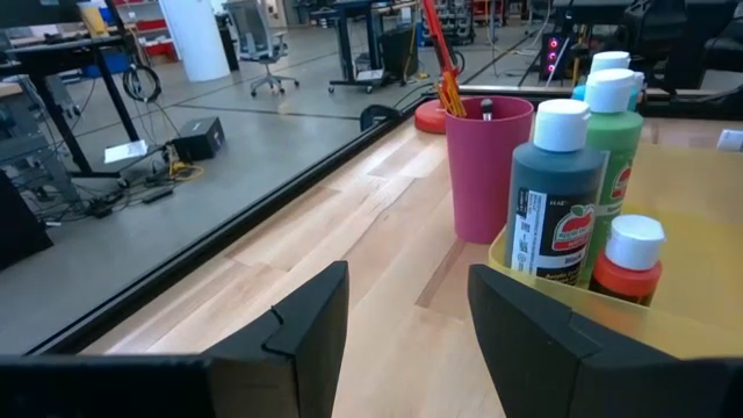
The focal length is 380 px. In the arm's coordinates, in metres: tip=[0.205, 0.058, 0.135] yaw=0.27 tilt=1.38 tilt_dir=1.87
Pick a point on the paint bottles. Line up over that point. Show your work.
Paint bottles: pixel (557, 199)
Going straight down, the gripper lands: below the picture
Gap right in the picture ≈ 0.087 m
Gap up in the picture ≈ 0.100 m
Picture right, in the arm's axes = (cos(yaw), sin(yaw)) = (cos(0.27), sin(0.27)) = (0.964, 0.267)
Picture up, in the arm's axes = (-sin(yaw), cos(yaw)) = (-0.267, 0.964)
Move = gap right × picture right + gap up × picture up = 0.087 × (0.964, 0.267) + 0.100 × (-0.267, 0.964) = (0.057, 0.120) m
Target = tip + move = (0.205, 0.058) + (0.057, 0.120) = (0.262, 0.178) m
Length of the move = √(0.057² + 0.120²) = 0.133 m
Lined up to begin with (within 0.02 m)? 0.133 ≥ 0.02, so no
